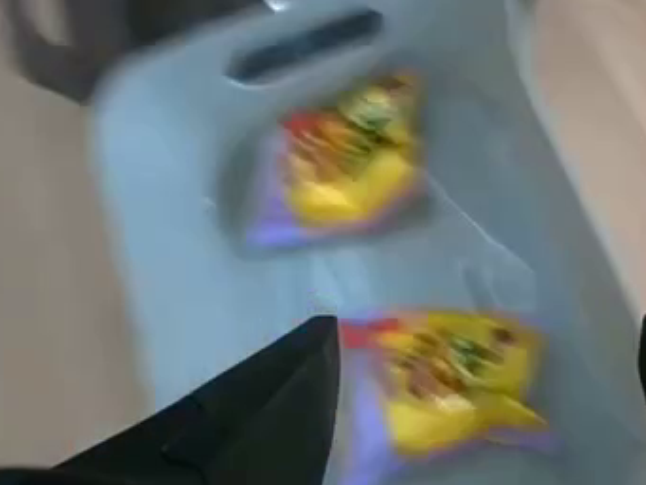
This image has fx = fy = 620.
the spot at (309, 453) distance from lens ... 9.1 cm.
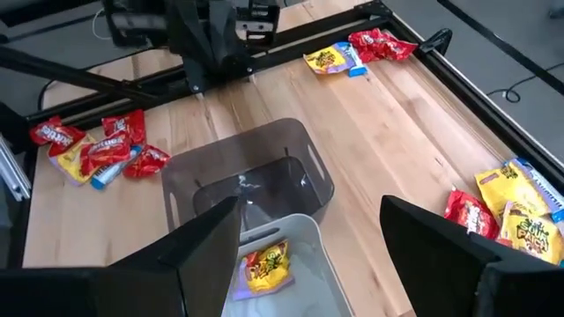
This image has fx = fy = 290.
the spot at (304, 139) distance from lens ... 39.6 cm.
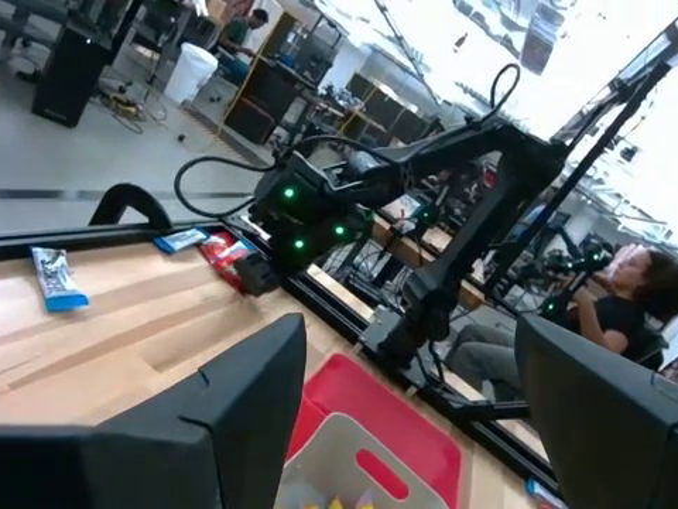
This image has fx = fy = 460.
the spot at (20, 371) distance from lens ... 37.4 cm.
